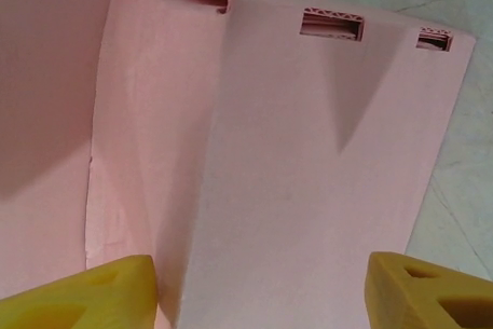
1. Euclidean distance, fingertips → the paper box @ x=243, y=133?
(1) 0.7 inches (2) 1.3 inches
2
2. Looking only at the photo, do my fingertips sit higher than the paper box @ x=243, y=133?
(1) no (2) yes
1
